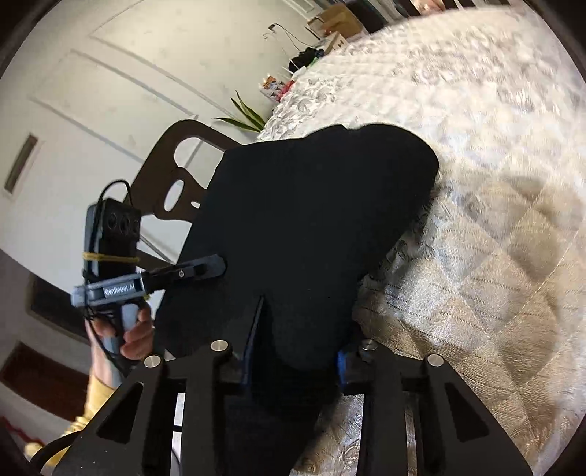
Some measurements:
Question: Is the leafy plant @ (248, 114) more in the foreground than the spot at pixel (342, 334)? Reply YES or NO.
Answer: NO

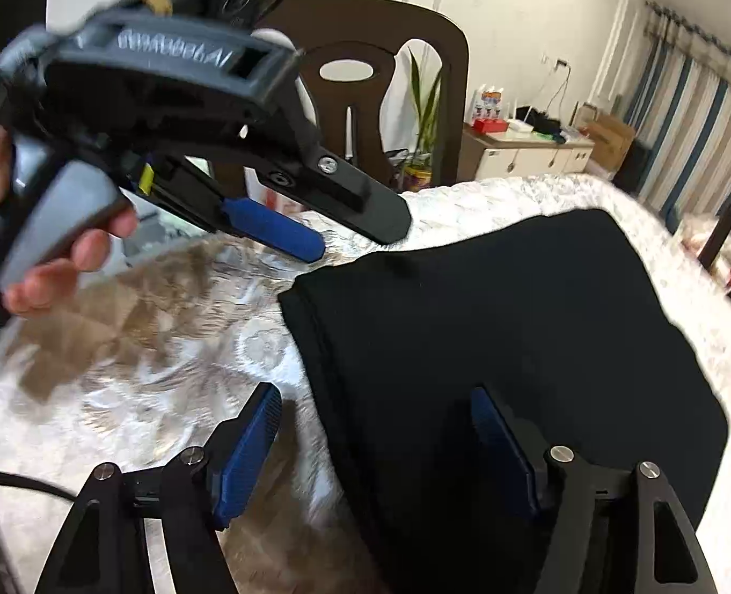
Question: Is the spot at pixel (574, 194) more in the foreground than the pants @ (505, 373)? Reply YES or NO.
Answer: NO

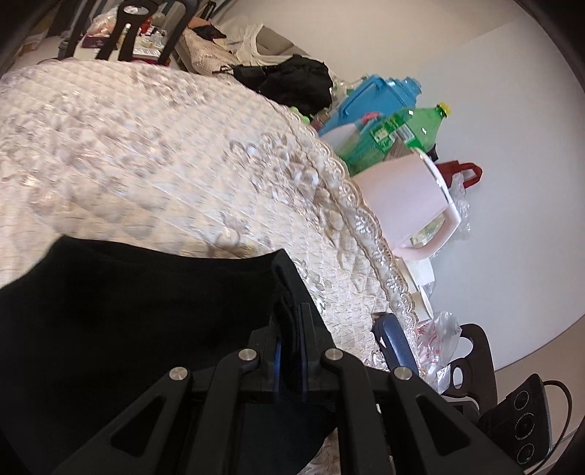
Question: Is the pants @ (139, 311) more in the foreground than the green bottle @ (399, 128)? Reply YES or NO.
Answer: YES

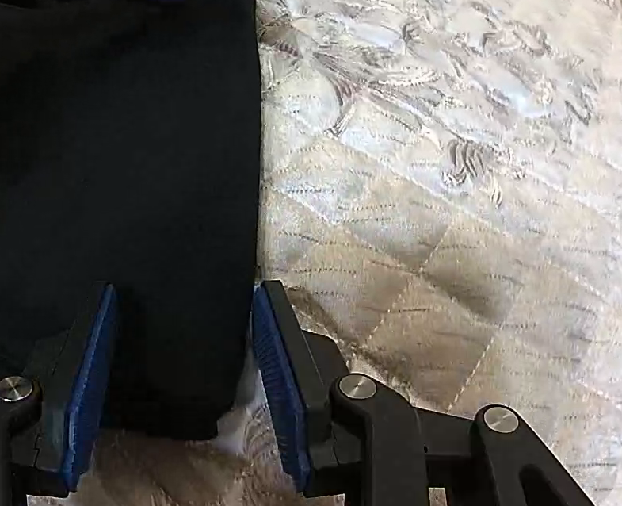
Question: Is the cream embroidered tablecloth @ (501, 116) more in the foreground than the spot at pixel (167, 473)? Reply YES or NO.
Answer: NO

